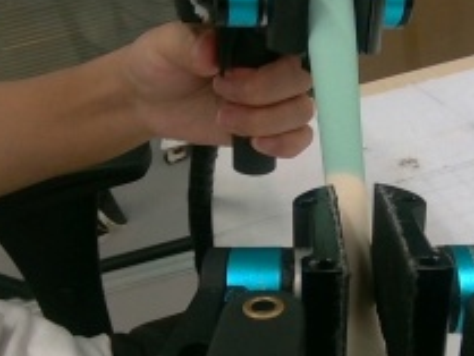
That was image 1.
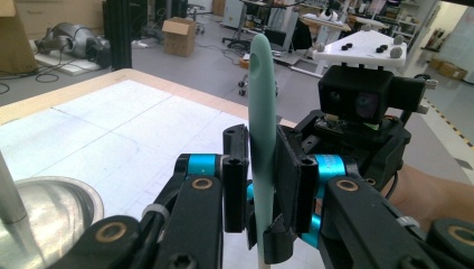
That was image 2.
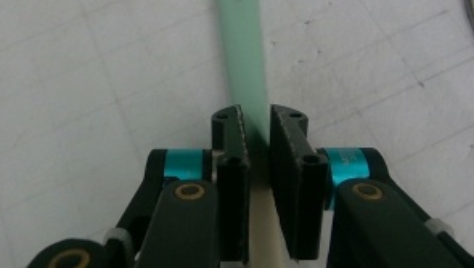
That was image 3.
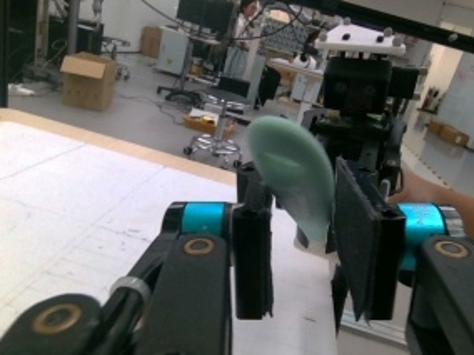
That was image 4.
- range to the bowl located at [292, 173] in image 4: 101 millimeters
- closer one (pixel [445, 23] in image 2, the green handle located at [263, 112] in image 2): The green handle located at [263, 112] in image 2
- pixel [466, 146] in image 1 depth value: 402 millimeters
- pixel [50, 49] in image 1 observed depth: 2339 millimeters
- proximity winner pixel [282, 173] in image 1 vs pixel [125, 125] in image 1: Pixel [125, 125] in image 1
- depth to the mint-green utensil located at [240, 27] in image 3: 127 millimeters
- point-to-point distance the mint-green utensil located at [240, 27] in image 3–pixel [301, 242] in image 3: 81 millimeters
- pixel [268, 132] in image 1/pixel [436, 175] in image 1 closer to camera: Pixel [268, 132] in image 1
